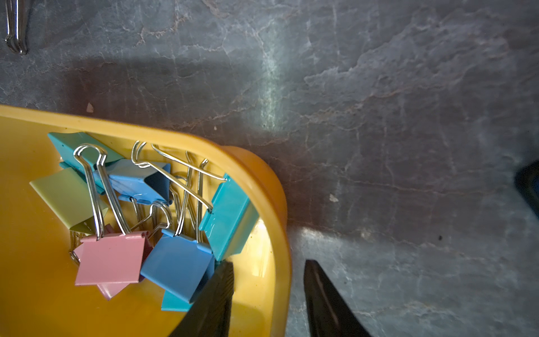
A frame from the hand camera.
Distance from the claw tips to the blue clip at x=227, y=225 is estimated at 0.036 meters.
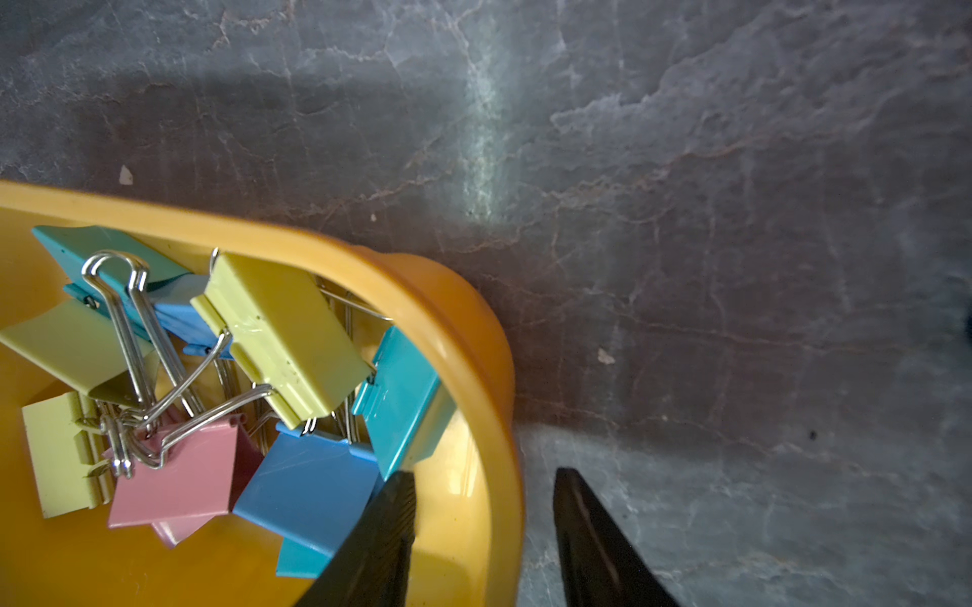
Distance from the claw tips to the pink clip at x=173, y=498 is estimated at 0.121 meters.
